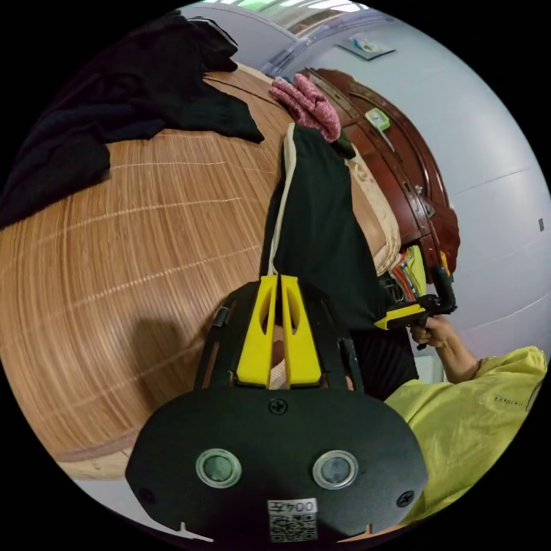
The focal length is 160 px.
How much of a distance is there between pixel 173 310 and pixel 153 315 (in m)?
0.017

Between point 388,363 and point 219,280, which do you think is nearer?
point 219,280

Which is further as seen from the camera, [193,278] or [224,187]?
[224,187]

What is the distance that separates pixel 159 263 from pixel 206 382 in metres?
0.112

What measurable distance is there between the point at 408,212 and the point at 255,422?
1310 mm

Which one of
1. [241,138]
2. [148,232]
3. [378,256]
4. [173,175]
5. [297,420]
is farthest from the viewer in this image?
[378,256]

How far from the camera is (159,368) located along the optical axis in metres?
0.096

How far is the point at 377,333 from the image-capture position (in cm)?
39.3

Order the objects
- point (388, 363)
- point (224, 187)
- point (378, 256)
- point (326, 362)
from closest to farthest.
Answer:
1. point (326, 362)
2. point (224, 187)
3. point (388, 363)
4. point (378, 256)

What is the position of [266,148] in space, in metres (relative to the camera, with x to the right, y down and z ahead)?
(-0.025, -0.287, 0.282)

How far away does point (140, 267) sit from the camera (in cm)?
10.7

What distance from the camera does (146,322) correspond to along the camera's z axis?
0.101 metres

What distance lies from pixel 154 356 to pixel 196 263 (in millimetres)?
91

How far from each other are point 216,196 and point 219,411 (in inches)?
8.17

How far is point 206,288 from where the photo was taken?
14.4cm

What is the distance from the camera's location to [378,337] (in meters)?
0.386

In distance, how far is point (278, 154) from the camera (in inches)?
12.02

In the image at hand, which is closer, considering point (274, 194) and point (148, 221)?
point (148, 221)

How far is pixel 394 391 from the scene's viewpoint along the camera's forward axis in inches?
11.10

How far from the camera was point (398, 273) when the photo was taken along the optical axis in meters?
0.809

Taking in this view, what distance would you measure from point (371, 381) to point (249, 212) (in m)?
0.473

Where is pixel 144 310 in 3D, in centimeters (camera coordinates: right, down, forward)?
(-10.6, 2.4, 10.2)

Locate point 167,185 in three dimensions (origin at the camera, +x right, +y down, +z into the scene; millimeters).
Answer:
(-122, -106, 136)
